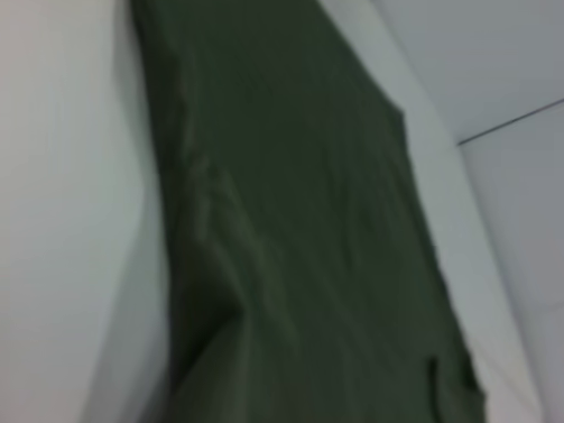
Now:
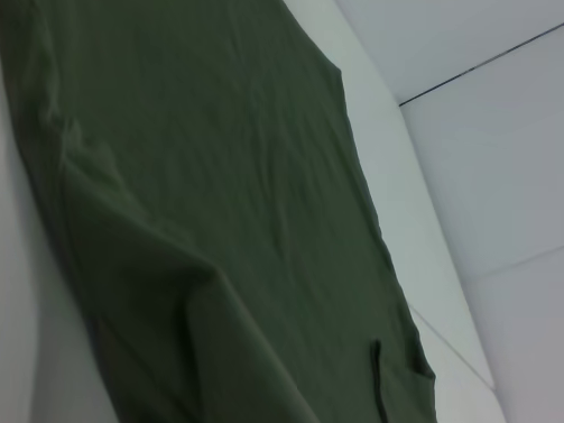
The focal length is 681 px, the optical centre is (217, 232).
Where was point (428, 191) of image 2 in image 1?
[484, 227]
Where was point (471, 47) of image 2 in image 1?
[529, 92]
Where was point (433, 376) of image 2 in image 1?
[485, 395]
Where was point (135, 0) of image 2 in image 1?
[238, 55]
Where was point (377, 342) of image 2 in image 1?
[434, 358]
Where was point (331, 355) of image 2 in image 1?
[394, 363]
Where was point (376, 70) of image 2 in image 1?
[435, 111]
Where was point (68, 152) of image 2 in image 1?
[200, 178]
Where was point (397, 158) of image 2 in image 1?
[454, 195]
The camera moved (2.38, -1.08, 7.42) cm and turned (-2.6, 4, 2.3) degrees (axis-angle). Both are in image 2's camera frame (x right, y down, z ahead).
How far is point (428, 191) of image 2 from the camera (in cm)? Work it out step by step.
Match in image 1: (484, 227)
Lens distortion: small
Without the rotation = (484, 227) rotated by (2.6, -4, -2.3) degrees = (430, 187)
Parallax in y = 187 − 191 = -4 px, too small to triangulate
Depth by eye ≈ 114.7 cm
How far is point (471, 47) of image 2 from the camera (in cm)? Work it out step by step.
Match in image 1: (529, 92)
Lens distortion: small
Without the rotation = (529, 92) rotated by (2.6, -4, -2.3) degrees = (470, 53)
Parallax in y = 53 − 47 = 6 px, too small to triangulate
Depth by eye ≈ 117.2 cm
